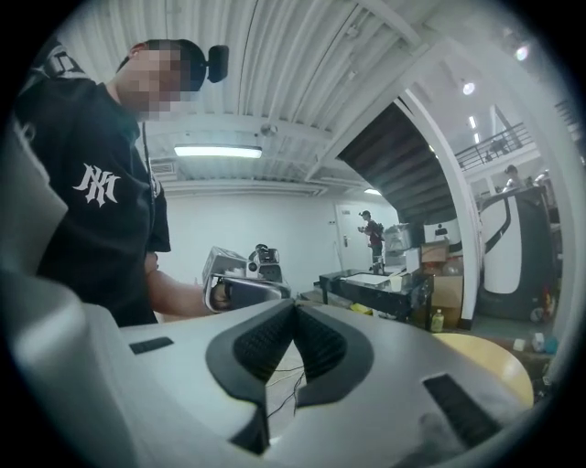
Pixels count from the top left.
From the viewpoint of this shot, is the spot at (396, 309) under 0.32 m away?
no
From the viewpoint of this shot, is the spot at (266, 217) under 2 m away?
no
From the viewpoint of this shot, is the spot at (259, 206) under 1 m away?
no
From the viewpoint of this shot, is the spot at (213, 125) under 0.5 m away?
no
